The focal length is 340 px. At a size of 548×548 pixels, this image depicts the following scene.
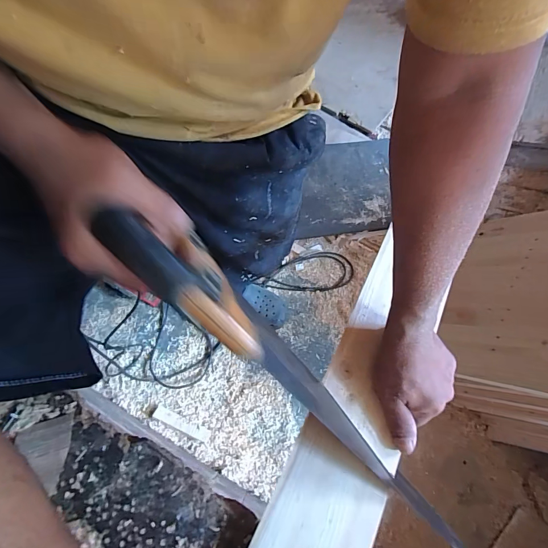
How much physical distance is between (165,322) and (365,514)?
99.2 centimetres

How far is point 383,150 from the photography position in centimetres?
152.7

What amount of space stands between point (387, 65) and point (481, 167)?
74.98 inches

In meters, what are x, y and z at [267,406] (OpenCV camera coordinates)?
(-0.021, 0.420, 1.057)

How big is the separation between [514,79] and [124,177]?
0.255 meters

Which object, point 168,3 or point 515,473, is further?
point 515,473

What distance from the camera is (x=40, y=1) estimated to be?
18.4 centimetres

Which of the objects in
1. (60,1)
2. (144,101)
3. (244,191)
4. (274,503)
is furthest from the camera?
(244,191)

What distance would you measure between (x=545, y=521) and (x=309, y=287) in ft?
3.043

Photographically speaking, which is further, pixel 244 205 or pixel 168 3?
pixel 244 205

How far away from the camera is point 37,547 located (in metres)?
0.194

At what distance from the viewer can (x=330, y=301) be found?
4.012ft

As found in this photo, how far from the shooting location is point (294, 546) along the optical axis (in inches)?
11.51

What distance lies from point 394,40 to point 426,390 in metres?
2.002

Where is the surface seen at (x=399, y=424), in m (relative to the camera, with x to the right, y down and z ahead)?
(0.123, 0.149, 0.327)

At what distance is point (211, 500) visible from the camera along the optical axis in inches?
12.67

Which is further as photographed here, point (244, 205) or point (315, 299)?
point (315, 299)

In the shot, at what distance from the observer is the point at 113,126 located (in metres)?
0.287

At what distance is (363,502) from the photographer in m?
0.309

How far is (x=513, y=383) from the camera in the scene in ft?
2.605

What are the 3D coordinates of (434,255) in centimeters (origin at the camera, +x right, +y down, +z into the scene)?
(13.8, -1.5, 28.8)

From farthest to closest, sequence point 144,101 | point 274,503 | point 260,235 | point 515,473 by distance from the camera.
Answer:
point 515,473 → point 260,235 → point 274,503 → point 144,101

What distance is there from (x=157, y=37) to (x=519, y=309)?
108.3cm
